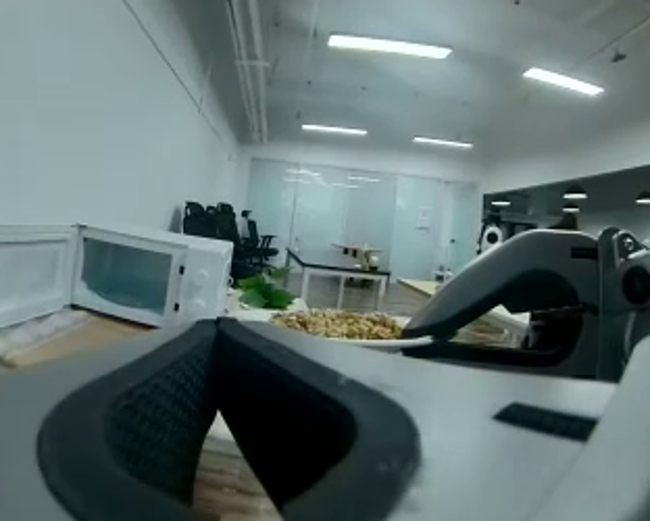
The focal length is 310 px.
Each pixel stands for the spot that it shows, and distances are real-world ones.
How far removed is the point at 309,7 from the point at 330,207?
3217 mm

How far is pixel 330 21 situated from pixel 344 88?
1.80m

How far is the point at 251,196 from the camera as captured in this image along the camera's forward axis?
206.35 inches

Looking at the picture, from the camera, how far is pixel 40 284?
587 mm

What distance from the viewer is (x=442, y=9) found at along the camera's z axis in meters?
2.98

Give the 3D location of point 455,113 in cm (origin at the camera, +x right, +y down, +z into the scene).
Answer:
(253.7, -251.3, 555.6)

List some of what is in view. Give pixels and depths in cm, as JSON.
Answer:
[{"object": "microwave", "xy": [144, 269], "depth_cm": 95.8}]

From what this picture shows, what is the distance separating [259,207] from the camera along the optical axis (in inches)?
208.40

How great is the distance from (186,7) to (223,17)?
116.7 centimetres

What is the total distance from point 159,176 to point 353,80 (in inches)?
154.31

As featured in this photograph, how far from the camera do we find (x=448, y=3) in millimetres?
2855

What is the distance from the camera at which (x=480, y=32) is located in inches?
131.24

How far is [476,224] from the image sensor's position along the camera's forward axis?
597.7 cm

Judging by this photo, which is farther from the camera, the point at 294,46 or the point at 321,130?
the point at 321,130

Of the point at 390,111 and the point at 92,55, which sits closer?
the point at 92,55

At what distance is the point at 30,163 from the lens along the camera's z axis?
732mm

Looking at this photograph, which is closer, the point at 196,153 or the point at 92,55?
the point at 92,55

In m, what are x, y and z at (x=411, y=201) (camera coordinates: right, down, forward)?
(1.546, -0.992, 5.745)
